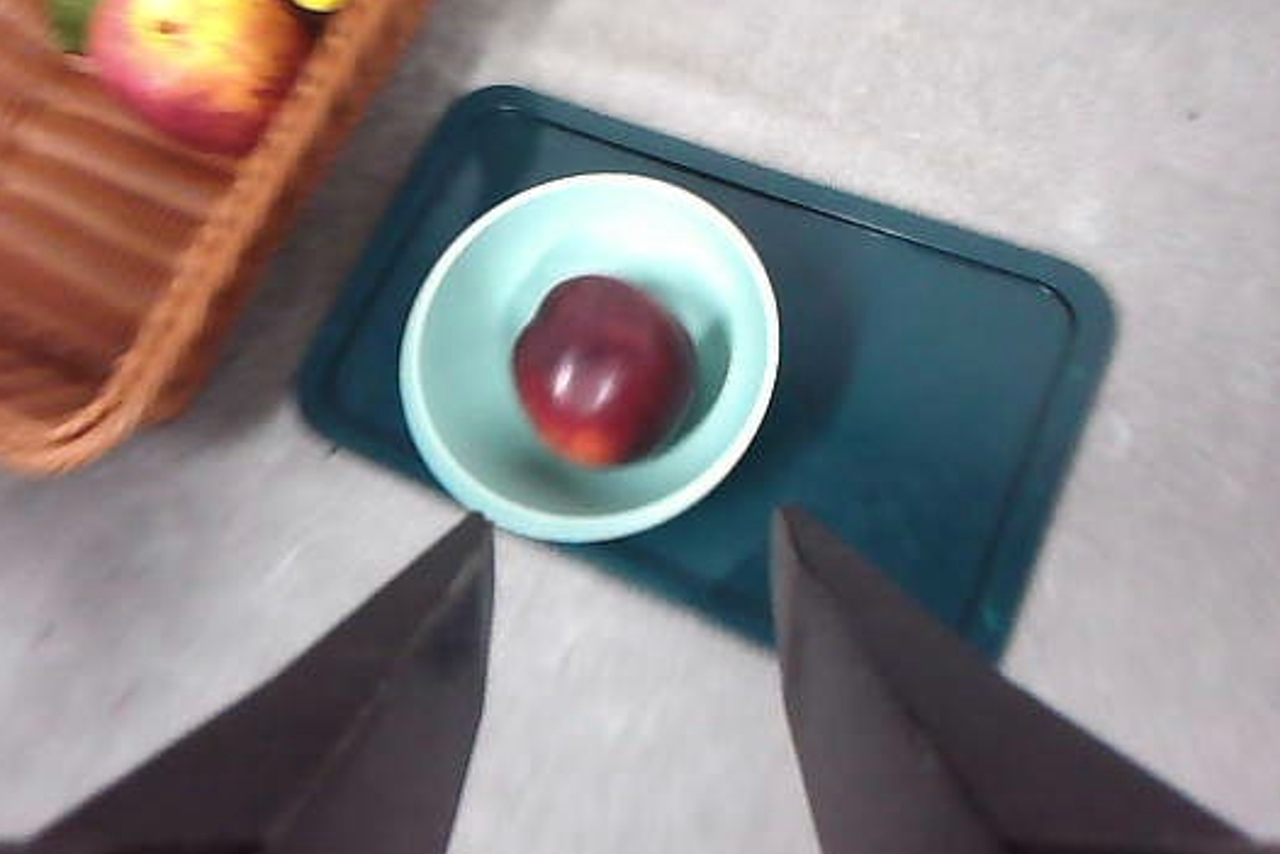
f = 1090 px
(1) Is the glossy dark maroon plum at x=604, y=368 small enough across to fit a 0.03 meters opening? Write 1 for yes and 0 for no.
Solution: 0
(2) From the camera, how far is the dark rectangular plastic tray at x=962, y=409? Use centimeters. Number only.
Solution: 37.1
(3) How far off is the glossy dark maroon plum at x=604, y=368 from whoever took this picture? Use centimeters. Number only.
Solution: 33.8
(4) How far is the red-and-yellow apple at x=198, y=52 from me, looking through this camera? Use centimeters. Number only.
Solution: 40.1
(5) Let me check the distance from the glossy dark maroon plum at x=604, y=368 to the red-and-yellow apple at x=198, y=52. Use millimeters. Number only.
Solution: 196
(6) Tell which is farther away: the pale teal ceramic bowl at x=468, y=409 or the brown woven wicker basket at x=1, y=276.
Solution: brown woven wicker basket
